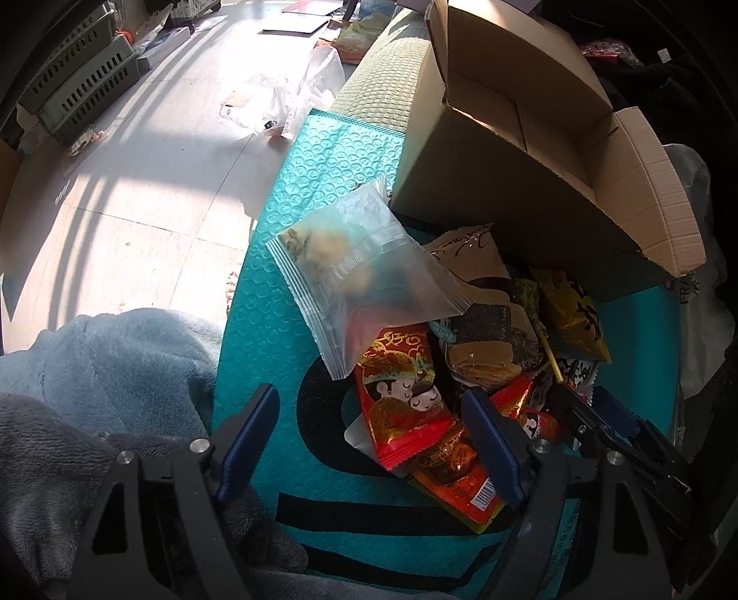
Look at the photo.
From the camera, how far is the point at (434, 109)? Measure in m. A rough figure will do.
~0.10 m
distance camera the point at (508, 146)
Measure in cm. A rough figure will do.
~9 cm
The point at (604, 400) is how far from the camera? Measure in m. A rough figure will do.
~0.16 m
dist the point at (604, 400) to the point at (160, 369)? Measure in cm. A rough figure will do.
~30 cm
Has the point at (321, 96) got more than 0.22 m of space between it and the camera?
yes
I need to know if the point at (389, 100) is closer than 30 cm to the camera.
yes
